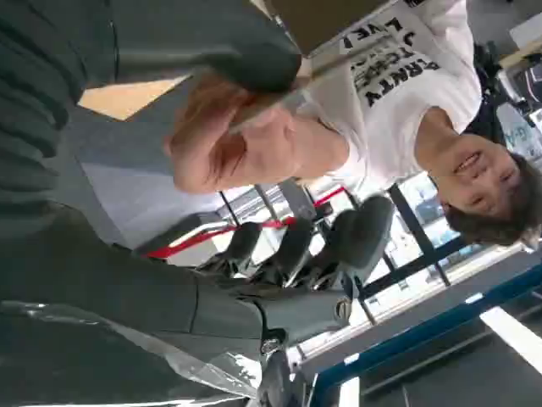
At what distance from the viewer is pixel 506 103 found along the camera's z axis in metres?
1.367

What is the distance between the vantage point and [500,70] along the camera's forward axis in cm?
148.1

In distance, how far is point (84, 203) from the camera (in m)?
1.152

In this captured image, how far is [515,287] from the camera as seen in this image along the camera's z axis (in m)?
2.885

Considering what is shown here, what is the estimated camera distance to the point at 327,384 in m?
3.259

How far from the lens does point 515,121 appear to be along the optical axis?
1370 mm
